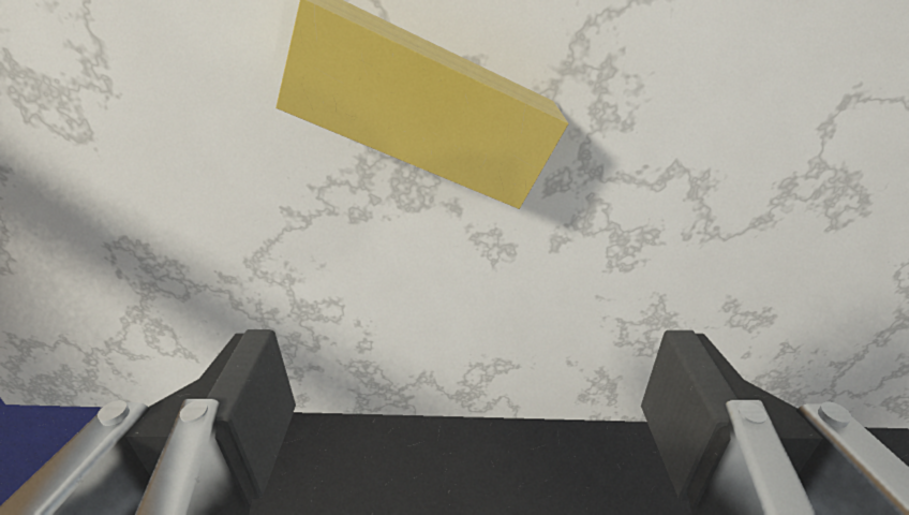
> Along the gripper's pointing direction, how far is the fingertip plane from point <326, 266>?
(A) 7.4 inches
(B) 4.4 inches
(A) 7.4 inches
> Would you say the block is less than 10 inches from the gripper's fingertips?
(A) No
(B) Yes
(B) Yes
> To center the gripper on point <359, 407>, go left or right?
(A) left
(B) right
(A) left
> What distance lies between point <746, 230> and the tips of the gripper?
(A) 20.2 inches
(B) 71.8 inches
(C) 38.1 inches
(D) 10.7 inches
(D) 10.7 inches
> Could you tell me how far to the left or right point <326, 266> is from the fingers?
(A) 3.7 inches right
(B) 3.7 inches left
(B) 3.7 inches left
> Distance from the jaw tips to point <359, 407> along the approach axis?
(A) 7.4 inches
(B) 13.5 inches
(A) 7.4 inches
